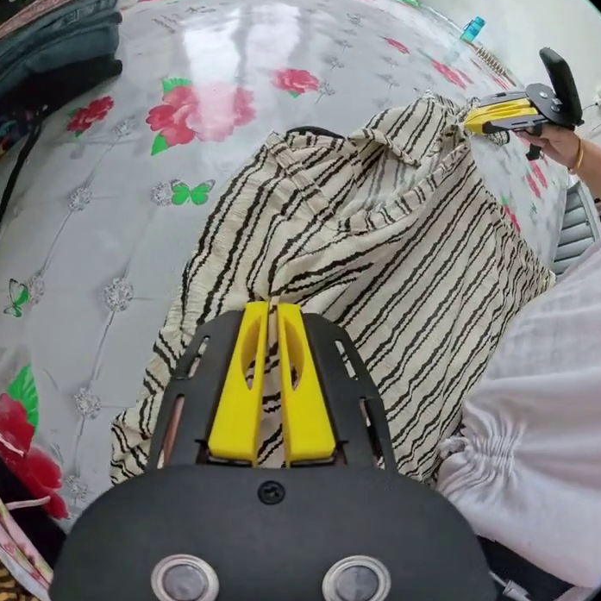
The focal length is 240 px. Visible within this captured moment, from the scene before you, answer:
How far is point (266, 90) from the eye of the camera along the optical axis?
1.021 ft

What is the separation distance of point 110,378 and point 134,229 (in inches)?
6.87

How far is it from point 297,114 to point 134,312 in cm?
36.5

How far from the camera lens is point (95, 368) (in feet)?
0.66

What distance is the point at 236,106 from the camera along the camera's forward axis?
0.29 metres

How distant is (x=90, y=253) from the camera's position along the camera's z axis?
0.22 metres

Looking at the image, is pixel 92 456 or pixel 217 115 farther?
pixel 217 115

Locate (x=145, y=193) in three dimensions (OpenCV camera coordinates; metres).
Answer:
(-0.189, -0.134, 0.244)

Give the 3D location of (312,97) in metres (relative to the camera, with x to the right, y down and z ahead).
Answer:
(0.028, -0.344, 0.330)

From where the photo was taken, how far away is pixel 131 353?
218 millimetres

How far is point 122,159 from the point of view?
24.0 centimetres

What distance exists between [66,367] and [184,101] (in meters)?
0.41

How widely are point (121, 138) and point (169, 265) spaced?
0.23 m

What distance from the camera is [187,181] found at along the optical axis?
0.26 metres

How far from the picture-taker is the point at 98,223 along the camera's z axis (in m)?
0.22

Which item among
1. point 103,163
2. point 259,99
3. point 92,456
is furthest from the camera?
point 259,99

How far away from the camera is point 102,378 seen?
0.667ft

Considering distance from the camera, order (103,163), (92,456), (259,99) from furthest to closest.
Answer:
1. (259,99)
2. (103,163)
3. (92,456)

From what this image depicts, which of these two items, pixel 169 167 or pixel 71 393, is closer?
pixel 71 393

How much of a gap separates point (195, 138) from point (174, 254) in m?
0.17

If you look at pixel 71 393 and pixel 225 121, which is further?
pixel 225 121

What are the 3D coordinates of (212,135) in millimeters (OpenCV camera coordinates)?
(-117, -229, 276)

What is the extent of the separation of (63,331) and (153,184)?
0.21m
